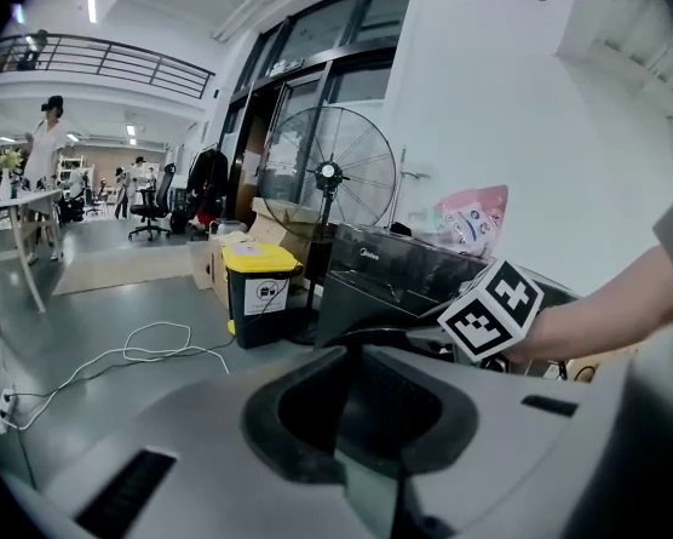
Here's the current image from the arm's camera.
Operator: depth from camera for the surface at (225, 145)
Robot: Roughly 10 feet from the viewpoint.
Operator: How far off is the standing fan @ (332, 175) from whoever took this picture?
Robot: Around 3 feet.
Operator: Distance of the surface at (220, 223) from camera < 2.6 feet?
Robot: no
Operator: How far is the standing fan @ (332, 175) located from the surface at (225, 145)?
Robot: About 12 feet apart.
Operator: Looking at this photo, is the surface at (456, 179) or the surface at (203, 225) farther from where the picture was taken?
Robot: The surface at (203, 225) is deeper.
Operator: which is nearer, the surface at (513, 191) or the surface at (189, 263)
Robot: I'd say the surface at (513, 191).
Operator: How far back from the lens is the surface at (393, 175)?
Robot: Roughly 3 feet.
